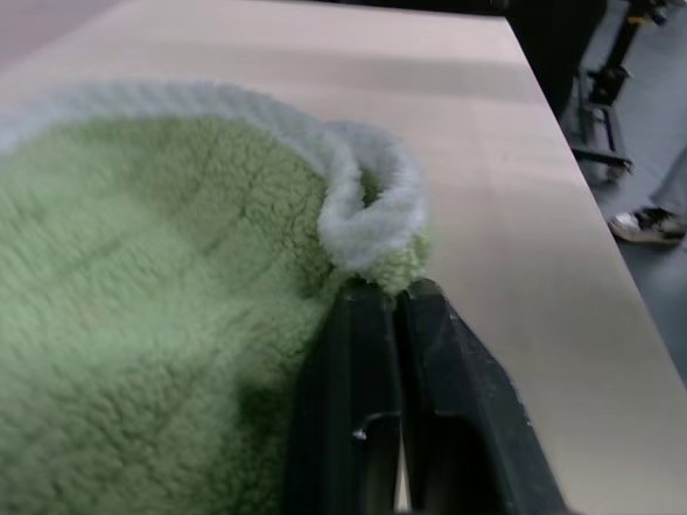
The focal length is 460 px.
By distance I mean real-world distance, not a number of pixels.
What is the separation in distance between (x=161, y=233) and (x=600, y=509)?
15.3cm

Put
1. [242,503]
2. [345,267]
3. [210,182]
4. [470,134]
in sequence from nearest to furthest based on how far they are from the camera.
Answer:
[242,503] < [345,267] < [210,182] < [470,134]

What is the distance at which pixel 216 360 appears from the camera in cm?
8.1

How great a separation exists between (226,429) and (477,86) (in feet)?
1.333

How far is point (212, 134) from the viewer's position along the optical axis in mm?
107

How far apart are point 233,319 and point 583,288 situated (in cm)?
18.7

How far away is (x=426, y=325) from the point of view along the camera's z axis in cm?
7.2

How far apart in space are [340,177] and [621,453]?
0.467 ft

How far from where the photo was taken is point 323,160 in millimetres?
100

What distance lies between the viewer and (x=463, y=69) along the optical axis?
0.440 metres

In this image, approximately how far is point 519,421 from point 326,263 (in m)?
0.045

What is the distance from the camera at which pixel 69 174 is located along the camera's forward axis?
0.333 feet

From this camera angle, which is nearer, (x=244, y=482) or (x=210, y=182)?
(x=244, y=482)

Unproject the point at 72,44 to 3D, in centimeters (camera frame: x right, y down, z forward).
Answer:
(-26.3, -20.7, 44.8)

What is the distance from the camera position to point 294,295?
0.094 m

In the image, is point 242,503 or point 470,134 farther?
point 470,134

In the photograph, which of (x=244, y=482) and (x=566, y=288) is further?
(x=566, y=288)

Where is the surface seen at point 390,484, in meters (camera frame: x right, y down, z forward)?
(0.007, 0.034, 0.069)

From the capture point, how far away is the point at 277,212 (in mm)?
101

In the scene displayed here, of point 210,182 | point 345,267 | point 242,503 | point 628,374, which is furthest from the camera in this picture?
point 628,374

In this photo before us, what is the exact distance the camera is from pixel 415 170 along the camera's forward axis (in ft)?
0.339

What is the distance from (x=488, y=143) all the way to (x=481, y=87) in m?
0.105

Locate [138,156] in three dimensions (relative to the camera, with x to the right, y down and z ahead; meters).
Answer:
(-0.047, -0.023, 0.106)
